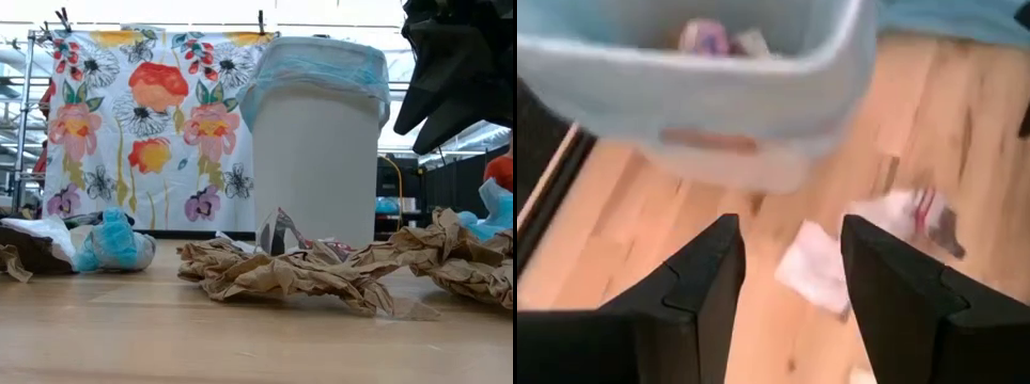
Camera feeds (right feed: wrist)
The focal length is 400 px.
How much should the end effector move right or left, up or down, and forward or back to get to the white tissue at (812, 267)?
(1) left: 0.046 metres, up: 0.194 metres, forward: 0.271 metres (2) left: 0.046 metres, down: 0.194 metres, forward: 0.271 metres (3) right: 0.046 metres, down: 0.194 metres, forward: 0.271 metres (4) right: 0.046 metres, up: 0.194 metres, forward: 0.271 metres
Answer:
3
